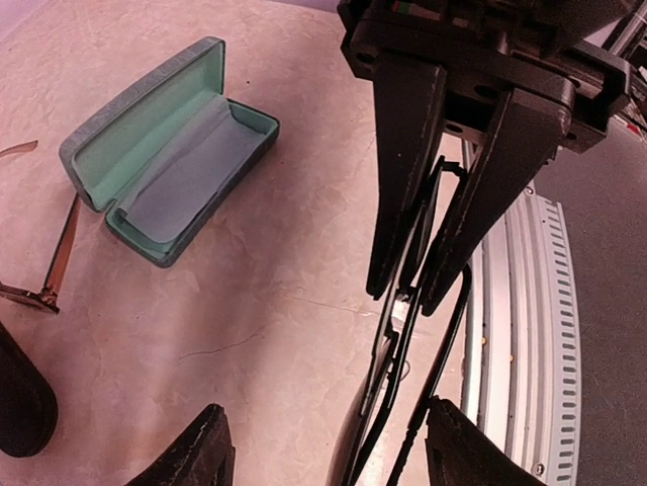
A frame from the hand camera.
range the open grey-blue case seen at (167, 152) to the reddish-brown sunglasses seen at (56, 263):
12 centimeters
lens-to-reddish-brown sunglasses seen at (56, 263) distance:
19 centimeters
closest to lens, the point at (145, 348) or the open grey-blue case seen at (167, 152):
the point at (145, 348)
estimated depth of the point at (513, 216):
32 centimeters
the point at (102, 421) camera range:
18 centimeters
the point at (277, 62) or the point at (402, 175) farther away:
the point at (277, 62)
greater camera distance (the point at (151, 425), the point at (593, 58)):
the point at (151, 425)
